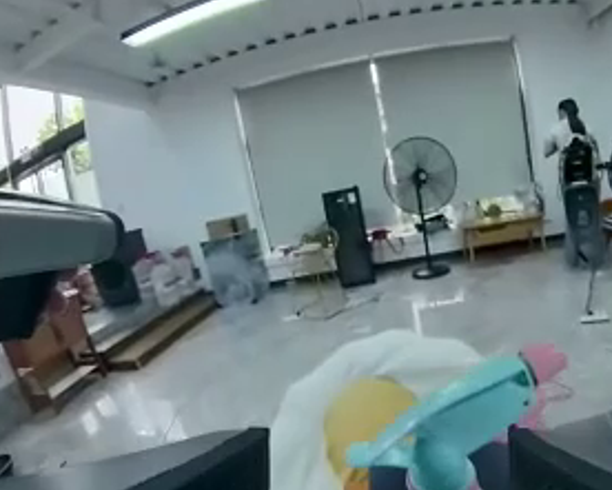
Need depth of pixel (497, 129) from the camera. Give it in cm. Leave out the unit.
341.2
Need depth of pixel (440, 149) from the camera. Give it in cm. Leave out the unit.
303.2
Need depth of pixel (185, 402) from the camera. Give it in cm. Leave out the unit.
206.2
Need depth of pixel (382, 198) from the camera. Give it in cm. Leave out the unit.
390.9
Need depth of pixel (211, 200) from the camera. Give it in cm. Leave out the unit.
435.1
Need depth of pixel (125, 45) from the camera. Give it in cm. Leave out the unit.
292.4
